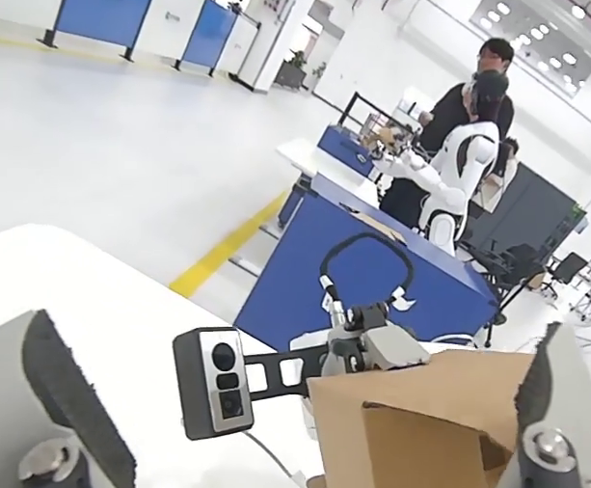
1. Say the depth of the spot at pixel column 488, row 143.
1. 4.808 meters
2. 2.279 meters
2
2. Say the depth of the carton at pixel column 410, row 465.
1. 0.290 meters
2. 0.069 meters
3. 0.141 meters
3
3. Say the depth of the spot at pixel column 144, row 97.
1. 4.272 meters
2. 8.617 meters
1
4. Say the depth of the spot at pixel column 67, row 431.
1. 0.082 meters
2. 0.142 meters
1
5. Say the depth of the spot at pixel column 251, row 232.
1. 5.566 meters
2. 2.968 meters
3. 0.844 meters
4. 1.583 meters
2
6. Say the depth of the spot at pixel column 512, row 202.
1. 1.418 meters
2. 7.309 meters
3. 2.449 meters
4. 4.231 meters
4
